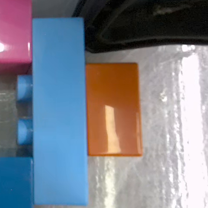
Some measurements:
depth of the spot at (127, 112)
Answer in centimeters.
11.5 centimeters
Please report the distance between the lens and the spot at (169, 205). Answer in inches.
6.0 inches
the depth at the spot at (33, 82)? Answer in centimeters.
10.5 centimeters
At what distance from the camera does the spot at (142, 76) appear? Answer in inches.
6.0 inches
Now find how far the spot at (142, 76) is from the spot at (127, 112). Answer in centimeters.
4.1 centimeters
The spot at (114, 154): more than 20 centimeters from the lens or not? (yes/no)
No
